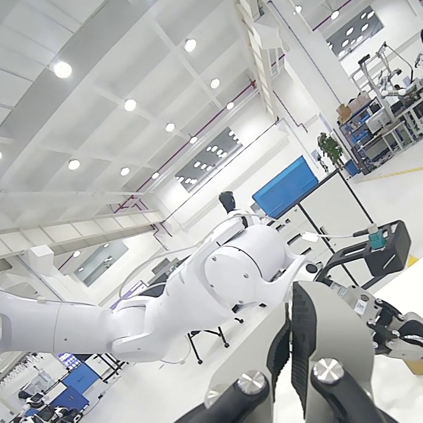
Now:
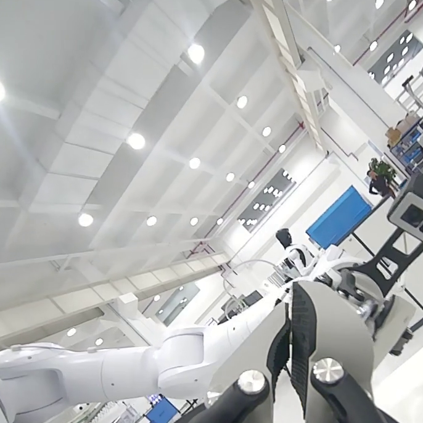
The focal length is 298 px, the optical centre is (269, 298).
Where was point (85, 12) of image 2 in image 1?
out of view
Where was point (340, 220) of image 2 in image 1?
[287, 189]
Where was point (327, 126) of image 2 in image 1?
[279, 90]
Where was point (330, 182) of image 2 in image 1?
[277, 150]
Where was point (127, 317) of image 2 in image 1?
[41, 273]
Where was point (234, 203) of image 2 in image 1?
[173, 157]
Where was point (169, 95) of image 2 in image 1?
[107, 22]
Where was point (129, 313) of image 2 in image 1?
[43, 268]
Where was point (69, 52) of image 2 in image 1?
out of view
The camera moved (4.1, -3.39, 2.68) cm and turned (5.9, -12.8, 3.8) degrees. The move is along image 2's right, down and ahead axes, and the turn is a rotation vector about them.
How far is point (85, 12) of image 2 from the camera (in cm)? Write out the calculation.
Same point in image 1: out of view, so can't triangulate
Estimated depth ≈ 231.4 cm
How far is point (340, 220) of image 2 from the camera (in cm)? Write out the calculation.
Same point in image 1: (287, 189)
Lens distortion: small
Corrected for the turn = (287, 189) rotated by (-5.9, 12.8, -3.8) degrees = (348, 216)
Parallax in x = 348 - 340 = 8 px, too small to triangulate
Estimated depth ≈ 201.5 cm
